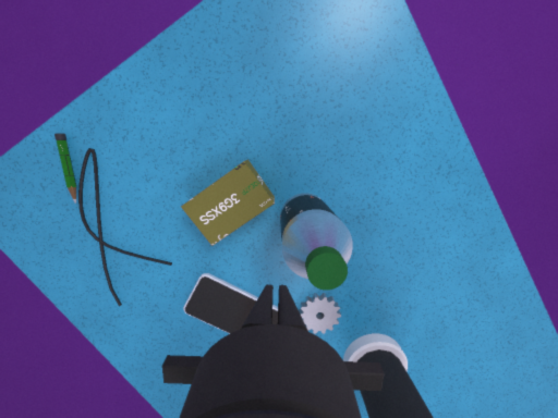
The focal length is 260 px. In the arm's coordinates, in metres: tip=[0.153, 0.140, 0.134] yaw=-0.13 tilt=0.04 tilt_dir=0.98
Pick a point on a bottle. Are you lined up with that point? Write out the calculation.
Bottle: at (315, 241)
Going straight down, the gripper lands at: (275, 215)
Error right in the image ≈ 0.031 m
Error up in the image ≈ 0.015 m, ignoring height (the point only appears below the landing spot because of the viewpoint)
Image right, in the arm's axes = (cos(yaw), sin(yaw)) = (cos(-0.13), sin(-0.13)) = (0.992, -0.130)
Image up, in the arm's axes = (-sin(yaw), cos(yaw)) = (0.130, 0.992)
Move = error right * image right + error up * image up = 0.031 * (0.992, -0.130) + 0.015 * (0.130, 0.992) = (0.033, 0.011) m
New position = tip + move = (0.153, 0.140) + (0.033, 0.011) = (0.186, 0.151) m
Length of the move = sqrt(0.033^2 + 0.011^2) = 0.035 m
Lined up (within 0.02 m)? 0.035 >= 0.02, so no
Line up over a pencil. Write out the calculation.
Pencil: at (67, 163)
Going straight down, the gripper lands at: (275, 215)
Error right in the image ≈ -0.255 m
Error up in the image ≈ 0.060 m
Image right, in the arm's axes = (cos(yaw), sin(yaw)) = (cos(-0.13), sin(-0.13)) = (0.992, -0.130)
Image up, in the arm's axes = (-sin(yaw), cos(yaw)) = (0.130, 0.992)
Move = error right * image right + error up * image up = -0.255 * (0.992, -0.130) + 0.060 * (0.130, 0.992) = (-0.245, 0.093) m
New position = tip + move = (0.153, 0.140) + (-0.245, 0.093) = (-0.092, 0.233) m
Length of the move = sqrt((-0.245)^2 + 0.093^2) = 0.262 m
Lined up to begin with (within 0.02 m)? 0.262 >= 0.02, so no
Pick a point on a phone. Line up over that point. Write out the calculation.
Phone: at (221, 304)
Going straight down, the gripper lands at: (275, 215)
Error right in the image ≈ -0.071 m
Error up in the image ≈ -0.127 m
Image right, in the arm's axes = (cos(yaw), sin(yaw)) = (cos(-0.13), sin(-0.13)) = (0.992, -0.130)
Image up, in the arm's axes = (-sin(yaw), cos(yaw)) = (0.130, 0.992)
Move = error right * image right + error up * image up = -0.071 * (0.992, -0.130) + (-0.127) * (0.130, 0.992) = (-0.087, -0.117) m
New position = tip + move = (0.153, 0.140) + (-0.087, -0.117) = (0.066, 0.023) m
Length of the move = sqrt((-0.087)^2 + (-0.117)^2) = 0.146 m
Lined up to begin with (within 0.02 m)? 0.146 >= 0.02, so no
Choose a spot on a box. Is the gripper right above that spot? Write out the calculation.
Box: at (229, 203)
Going straight down, the gripper lands at: (275, 215)
Error right in the image ≈ -0.053 m
Error up in the image ≈ 0.024 m
Image right, in the arm's axes = (cos(yaw), sin(yaw)) = (cos(-0.13), sin(-0.13)) = (0.992, -0.130)
Image up, in the arm's axes = (-sin(yaw), cos(yaw)) = (0.130, 0.992)
Move = error right * image right + error up * image up = -0.053 * (0.992, -0.130) + 0.024 * (0.130, 0.992) = (-0.049, 0.031) m
New position = tip + move = (0.153, 0.140) + (-0.049, 0.031) = (0.104, 0.171) m
Length of the move = sqrt((-0.049)^2 + 0.031^2) = 0.058 m
Lined up (within 0.02 m)? 0.058 >= 0.02, so no
